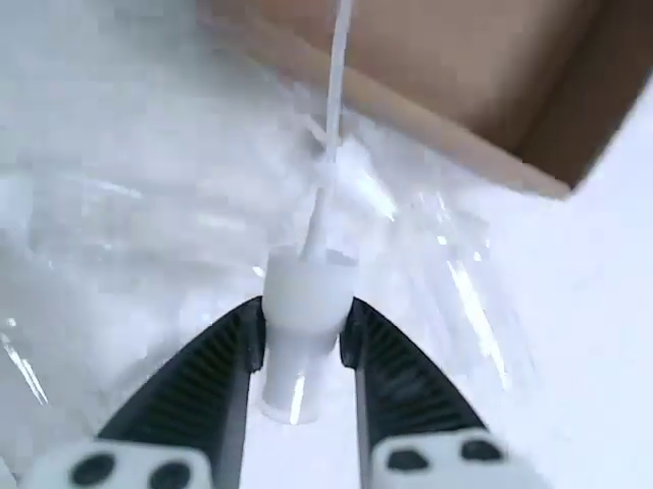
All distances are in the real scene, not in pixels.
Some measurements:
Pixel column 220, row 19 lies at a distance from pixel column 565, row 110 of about 14.7cm.
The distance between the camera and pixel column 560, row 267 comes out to 22.8cm.
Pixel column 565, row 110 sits 19.2cm from the camera.
